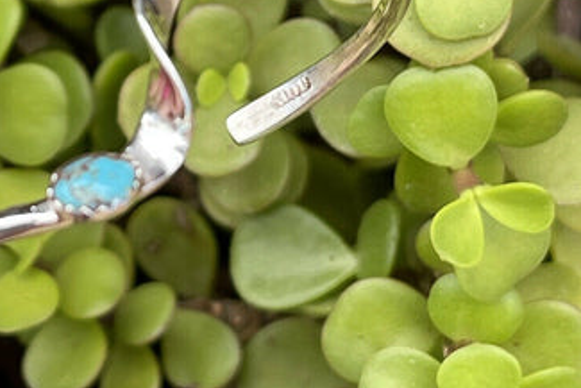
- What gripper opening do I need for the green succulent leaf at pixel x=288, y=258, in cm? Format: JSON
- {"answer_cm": 1.4}
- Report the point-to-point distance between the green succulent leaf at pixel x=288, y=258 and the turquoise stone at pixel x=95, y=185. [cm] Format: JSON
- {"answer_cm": 3.8}
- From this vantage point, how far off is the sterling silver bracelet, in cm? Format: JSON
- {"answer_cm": 22.5}
